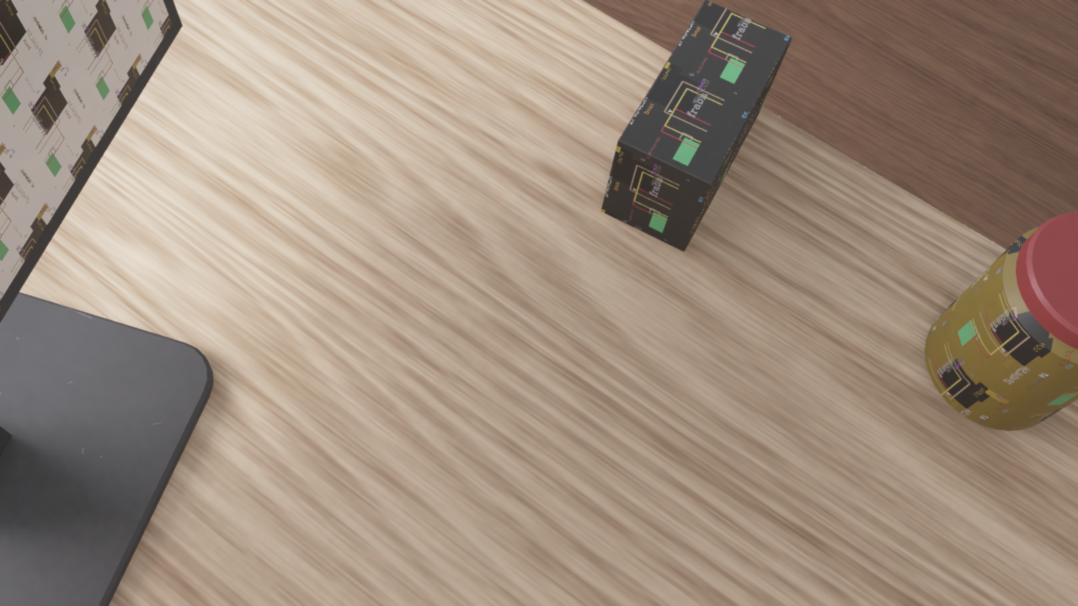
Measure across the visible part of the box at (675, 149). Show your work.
Actual size: about 15.3 cm
Edges: (634, 227), (747, 17)
Size in pixels = sqrt((747 - 634)^2 + (227 - 17)^2) = 238 px
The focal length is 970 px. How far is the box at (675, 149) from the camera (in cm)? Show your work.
Depth = focal length * actual size / size in pixels = 970 * 15.3 / 238 = 62.4 cm
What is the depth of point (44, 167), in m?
0.487
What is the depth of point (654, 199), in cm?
61.1
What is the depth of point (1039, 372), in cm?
52.7
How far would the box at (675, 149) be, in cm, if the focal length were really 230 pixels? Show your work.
Depth = focal length * actual size / size in pixels = 230 * 15.3 / 238 = 14.8 cm
